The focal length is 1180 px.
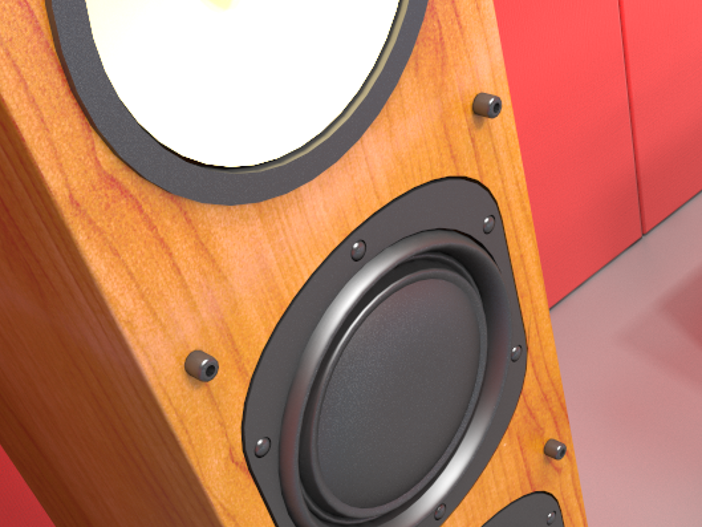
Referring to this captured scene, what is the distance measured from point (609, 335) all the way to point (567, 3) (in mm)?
401

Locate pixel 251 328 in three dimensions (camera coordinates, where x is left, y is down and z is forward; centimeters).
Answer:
(4, 2, 42)

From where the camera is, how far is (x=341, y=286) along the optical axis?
1.48 ft

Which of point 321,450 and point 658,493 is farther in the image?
point 658,493

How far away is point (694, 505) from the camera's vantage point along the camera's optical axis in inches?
47.9

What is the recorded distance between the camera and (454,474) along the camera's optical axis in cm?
55

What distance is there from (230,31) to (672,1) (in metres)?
1.09

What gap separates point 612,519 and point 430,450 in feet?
2.52

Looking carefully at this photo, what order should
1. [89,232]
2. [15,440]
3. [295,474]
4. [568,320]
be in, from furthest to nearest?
1. [568,320]
2. [15,440]
3. [295,474]
4. [89,232]

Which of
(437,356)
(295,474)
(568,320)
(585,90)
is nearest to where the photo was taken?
(295,474)

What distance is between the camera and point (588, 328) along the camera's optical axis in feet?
4.75

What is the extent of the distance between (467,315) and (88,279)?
0.66ft

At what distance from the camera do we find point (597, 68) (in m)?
1.36

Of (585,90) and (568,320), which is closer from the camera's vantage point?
(585,90)

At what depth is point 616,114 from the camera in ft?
4.63

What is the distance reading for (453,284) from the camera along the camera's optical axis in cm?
51

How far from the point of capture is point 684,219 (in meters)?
1.56

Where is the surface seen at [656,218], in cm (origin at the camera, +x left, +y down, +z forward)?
(-40, -6, 155)

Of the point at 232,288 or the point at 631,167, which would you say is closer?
the point at 232,288

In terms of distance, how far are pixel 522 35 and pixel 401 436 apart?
0.84 meters

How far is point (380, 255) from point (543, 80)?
89 cm

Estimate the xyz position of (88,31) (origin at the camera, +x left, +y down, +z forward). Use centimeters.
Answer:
(7, -6, 33)

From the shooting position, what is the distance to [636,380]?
4.48 feet
